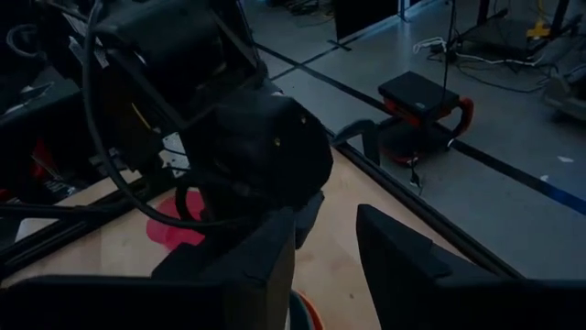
How far away does point (x=282, y=29) sit from the point where this was shot in metres? Leave out the unit.
3.74

As seen in the photo, which lies farther from the camera: point (x=432, y=54) or point (x=275, y=37)?
point (x=275, y=37)

What is the depth value of point (x=52, y=247) in metres? Leave out the unit.
0.62

Determine whether point (x=288, y=287) or point (x=570, y=51) is closer to the camera.
point (x=288, y=287)

distance camera point (x=334, y=119)
Answer in metres. Leave out the unit.
2.10

what is distance between point (x=52, y=247) and point (x=275, y=37)
Answer in metres. Leave out the unit.
3.46

